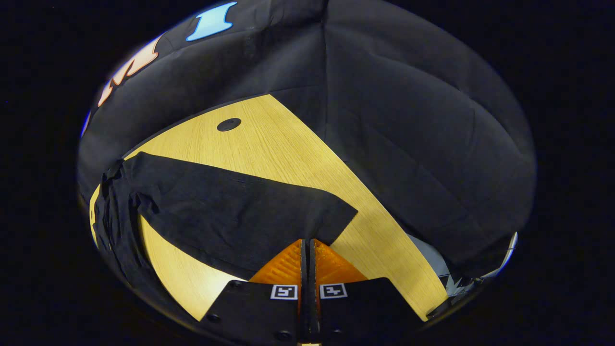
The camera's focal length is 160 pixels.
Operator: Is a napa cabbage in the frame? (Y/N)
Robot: N
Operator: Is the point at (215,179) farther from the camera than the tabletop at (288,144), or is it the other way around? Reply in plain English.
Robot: The tabletop at (288,144), it's more distant.
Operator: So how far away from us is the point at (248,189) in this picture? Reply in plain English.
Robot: 6.9 in, roughly.
